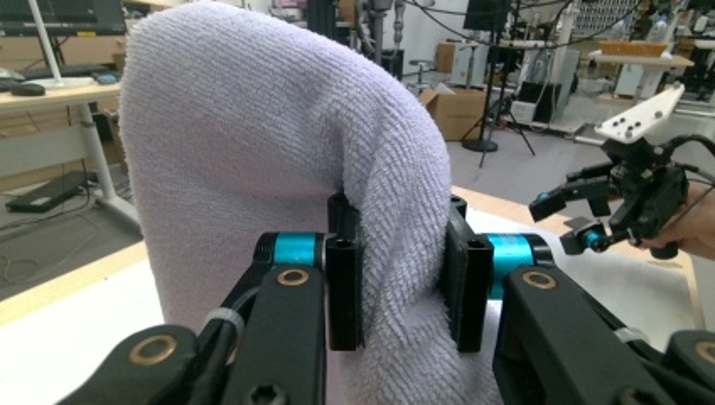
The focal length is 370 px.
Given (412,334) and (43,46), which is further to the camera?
(43,46)

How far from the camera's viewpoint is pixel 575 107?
388.4 centimetres

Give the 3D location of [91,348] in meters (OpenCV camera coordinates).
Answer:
(-0.222, 0.122, 0.302)

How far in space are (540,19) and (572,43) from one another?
1038 millimetres

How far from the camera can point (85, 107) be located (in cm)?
160.0

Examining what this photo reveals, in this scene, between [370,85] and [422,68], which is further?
[422,68]

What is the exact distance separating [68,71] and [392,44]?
125.28 inches

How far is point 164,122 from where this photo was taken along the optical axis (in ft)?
0.306

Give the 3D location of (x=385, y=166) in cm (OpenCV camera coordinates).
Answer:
(0.6, -0.8, 8.4)

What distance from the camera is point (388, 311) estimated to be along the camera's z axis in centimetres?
8.0

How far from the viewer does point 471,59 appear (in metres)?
3.819

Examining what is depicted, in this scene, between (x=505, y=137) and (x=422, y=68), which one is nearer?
(x=505, y=137)

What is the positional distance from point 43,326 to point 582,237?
0.500 metres

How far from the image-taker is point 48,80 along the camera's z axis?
137.2 cm

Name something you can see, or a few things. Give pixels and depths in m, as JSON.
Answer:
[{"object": "towel", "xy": [279, 159], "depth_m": 0.092}]

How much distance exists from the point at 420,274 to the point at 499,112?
3.123m

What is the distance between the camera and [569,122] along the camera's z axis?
10.782 feet

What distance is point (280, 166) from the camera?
0.093 m
